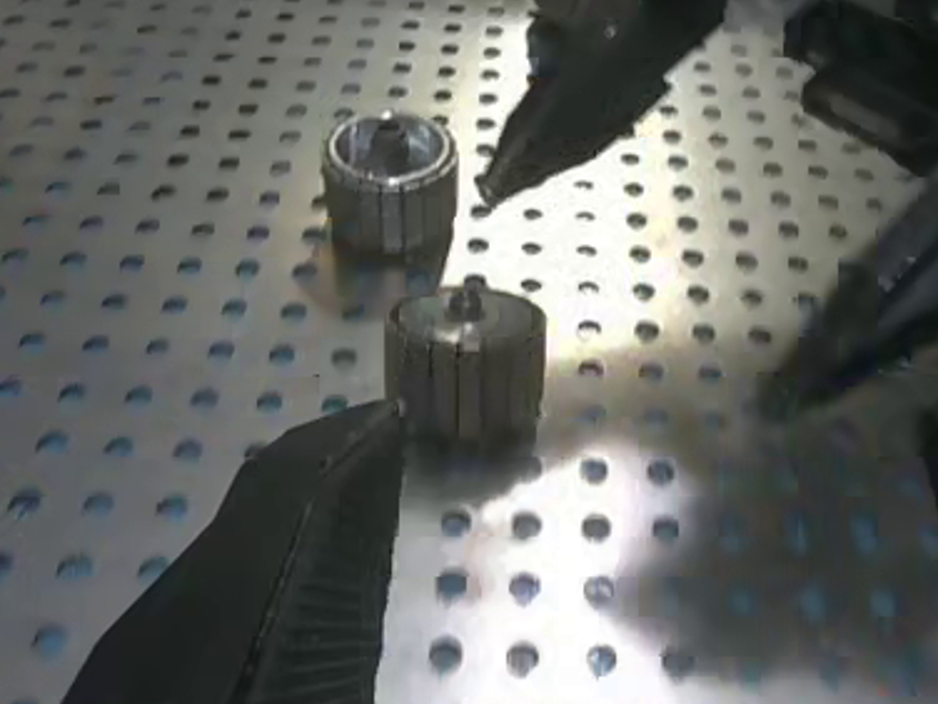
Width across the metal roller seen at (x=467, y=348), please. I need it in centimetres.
3.4 cm
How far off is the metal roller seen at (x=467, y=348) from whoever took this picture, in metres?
0.199 m
